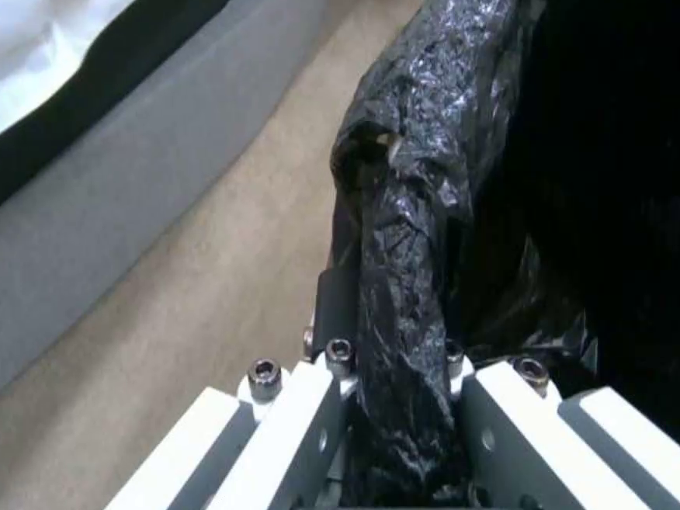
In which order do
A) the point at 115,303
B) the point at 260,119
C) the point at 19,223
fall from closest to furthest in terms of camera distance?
the point at 19,223 → the point at 115,303 → the point at 260,119

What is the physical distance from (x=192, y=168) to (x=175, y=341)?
0.209 m

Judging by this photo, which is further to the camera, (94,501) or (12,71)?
(94,501)

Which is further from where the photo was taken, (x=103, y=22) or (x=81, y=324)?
(x=81, y=324)

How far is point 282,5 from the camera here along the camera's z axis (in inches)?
27.65

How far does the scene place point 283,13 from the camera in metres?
0.714

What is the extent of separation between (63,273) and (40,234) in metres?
0.058

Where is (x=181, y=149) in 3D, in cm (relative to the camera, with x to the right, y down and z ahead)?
(-23.5, -11.7, 56.1)

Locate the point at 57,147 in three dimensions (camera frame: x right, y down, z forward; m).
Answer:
(-0.290, -0.082, 0.385)

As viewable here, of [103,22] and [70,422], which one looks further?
[70,422]

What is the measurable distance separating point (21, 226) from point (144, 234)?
172 millimetres

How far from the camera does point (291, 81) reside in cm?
82.0

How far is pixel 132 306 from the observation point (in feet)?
1.750

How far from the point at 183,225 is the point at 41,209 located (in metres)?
0.219

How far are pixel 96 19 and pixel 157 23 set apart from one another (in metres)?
0.124

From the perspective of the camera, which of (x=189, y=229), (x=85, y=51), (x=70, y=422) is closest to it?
(x=85, y=51)

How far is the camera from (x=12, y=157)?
339 mm

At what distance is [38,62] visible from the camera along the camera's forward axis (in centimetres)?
28.3

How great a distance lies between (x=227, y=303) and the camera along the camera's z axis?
54.9 cm

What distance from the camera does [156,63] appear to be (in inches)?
19.12

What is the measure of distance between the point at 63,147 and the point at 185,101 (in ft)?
0.582

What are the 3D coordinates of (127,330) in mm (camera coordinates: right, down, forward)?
(-290, 77, 516)

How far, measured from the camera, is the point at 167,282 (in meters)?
0.557
